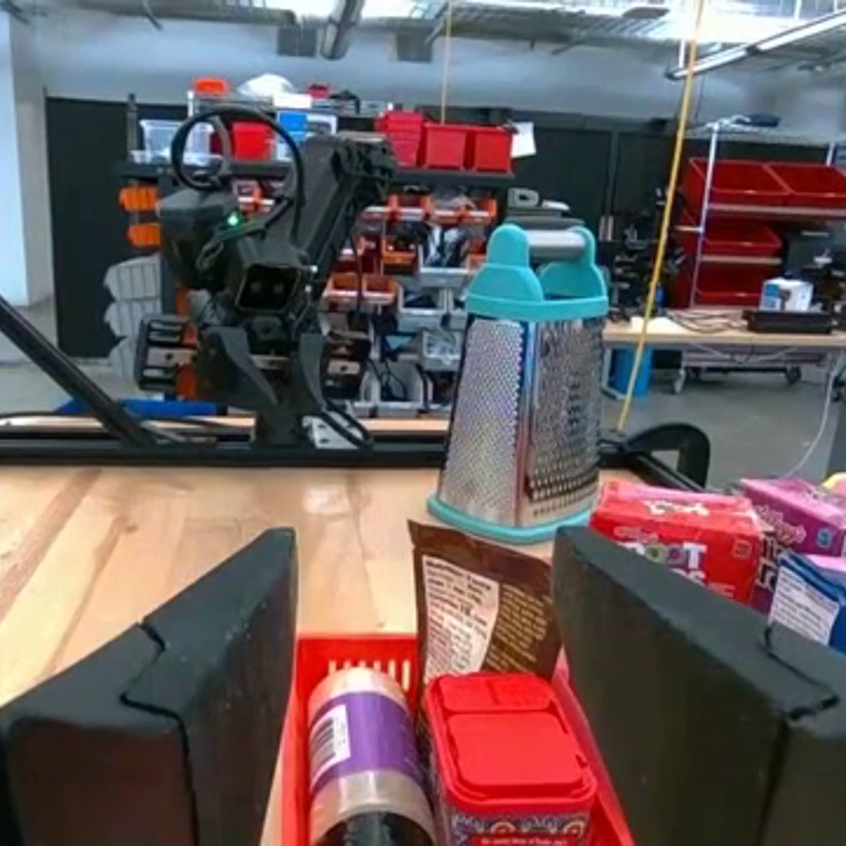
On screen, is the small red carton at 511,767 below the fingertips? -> yes
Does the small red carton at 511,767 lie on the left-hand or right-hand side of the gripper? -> right
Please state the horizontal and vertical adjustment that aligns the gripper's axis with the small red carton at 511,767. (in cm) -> right 4 cm, down 13 cm
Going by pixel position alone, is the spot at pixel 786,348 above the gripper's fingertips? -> yes
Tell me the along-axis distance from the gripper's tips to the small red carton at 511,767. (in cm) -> 9 cm
